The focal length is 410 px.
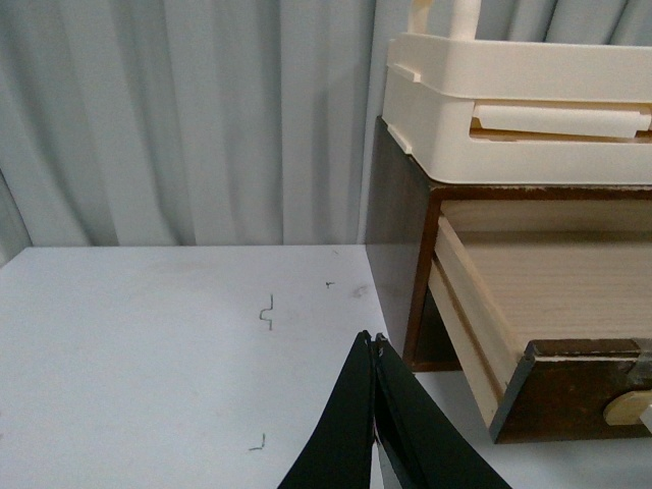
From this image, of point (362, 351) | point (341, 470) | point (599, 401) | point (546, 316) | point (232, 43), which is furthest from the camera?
point (232, 43)

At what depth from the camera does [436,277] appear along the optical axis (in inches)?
13.74

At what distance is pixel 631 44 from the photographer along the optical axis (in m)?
0.541

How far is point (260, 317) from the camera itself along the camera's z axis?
0.522 metres

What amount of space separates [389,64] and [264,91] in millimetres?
170

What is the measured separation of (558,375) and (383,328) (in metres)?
0.307

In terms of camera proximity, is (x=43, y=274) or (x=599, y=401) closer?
(x=599, y=401)

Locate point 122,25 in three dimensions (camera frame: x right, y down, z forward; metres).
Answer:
(-0.248, -0.274, 0.492)

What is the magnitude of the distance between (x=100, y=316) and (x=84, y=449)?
197mm

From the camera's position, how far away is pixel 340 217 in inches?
25.64

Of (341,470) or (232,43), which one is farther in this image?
(232,43)

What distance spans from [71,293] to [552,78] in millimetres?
607

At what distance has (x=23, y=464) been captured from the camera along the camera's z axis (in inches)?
13.78

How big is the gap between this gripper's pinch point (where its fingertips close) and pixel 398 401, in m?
0.029

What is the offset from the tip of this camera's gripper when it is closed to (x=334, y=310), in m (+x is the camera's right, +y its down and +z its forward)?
(0.003, 0.057, 0.435)

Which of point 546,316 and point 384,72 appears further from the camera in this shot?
point 384,72

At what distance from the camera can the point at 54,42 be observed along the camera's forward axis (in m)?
0.504

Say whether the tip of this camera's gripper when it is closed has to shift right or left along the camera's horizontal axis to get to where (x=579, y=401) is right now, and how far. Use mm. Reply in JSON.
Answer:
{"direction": "right", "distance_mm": 127}

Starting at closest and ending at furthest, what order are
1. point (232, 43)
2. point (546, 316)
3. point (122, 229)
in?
point (546, 316) < point (232, 43) < point (122, 229)

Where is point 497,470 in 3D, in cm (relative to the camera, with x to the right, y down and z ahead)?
(14.6, 18.7, 34.2)

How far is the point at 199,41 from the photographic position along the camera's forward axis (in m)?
0.502

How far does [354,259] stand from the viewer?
64.7 centimetres

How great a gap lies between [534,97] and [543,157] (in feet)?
0.161

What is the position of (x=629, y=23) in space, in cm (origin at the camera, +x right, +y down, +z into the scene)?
(39.6, -29.6, 52.8)

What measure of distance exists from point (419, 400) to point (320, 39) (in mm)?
529

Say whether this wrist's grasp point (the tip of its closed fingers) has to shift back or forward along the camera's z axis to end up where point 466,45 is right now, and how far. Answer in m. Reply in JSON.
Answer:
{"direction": "forward", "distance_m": 0.189}

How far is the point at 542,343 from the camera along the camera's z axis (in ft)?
0.658
